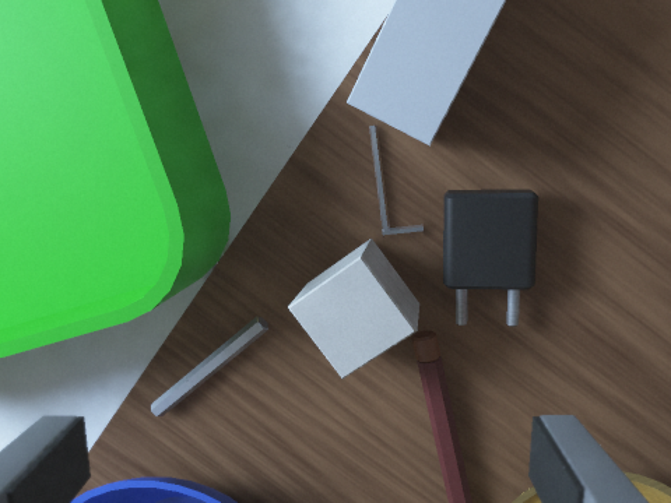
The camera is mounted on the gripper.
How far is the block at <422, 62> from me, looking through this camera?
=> 16.5 centimeters
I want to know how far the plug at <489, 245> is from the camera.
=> 19.9 centimeters
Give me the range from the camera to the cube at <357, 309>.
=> 19.4 centimeters
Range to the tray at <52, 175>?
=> 23.5 centimeters
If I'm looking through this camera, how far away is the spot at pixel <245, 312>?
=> 23.7 centimeters
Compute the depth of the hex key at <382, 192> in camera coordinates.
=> 21.3 centimeters
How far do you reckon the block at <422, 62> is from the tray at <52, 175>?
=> 15.8 centimeters
